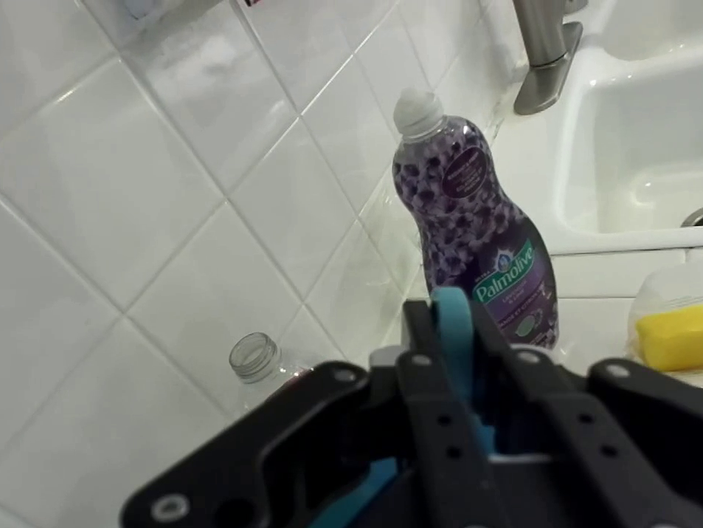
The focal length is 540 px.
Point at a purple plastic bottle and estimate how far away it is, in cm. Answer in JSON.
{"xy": [485, 257], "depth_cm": 37.8}
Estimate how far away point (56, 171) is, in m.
0.297
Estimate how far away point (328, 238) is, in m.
0.484
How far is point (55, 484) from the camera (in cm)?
29.3
